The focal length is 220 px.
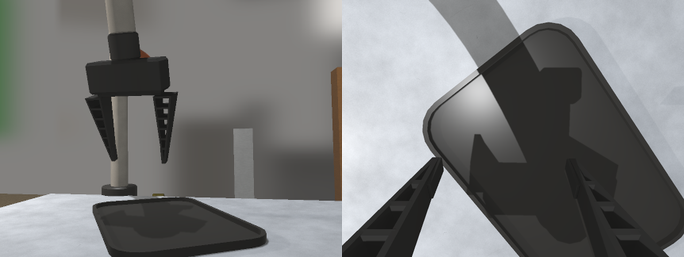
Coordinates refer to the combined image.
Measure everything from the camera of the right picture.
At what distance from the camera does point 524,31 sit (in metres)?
0.24

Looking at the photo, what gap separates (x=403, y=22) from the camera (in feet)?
0.77

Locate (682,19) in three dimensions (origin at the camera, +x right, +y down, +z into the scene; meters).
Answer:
(0.183, -0.118, 0.234)

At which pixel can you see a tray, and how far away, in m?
[531,140], 0.255 m

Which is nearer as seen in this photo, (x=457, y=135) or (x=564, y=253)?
(x=457, y=135)

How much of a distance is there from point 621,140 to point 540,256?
0.592 ft

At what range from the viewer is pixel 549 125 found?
25.2cm

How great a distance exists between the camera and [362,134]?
0.843ft

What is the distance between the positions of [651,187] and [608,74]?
0.15m

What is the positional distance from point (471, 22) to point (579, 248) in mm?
304

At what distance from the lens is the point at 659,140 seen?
0.847 feet

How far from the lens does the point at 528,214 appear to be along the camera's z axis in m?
0.27

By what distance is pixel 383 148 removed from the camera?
0.26m

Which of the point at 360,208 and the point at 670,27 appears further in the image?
the point at 360,208

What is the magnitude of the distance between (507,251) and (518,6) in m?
0.30

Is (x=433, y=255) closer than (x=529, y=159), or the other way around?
(x=529, y=159)

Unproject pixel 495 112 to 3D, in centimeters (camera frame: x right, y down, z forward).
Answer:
(-2.0, -1.9, 24.9)

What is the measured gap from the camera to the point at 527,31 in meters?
0.23
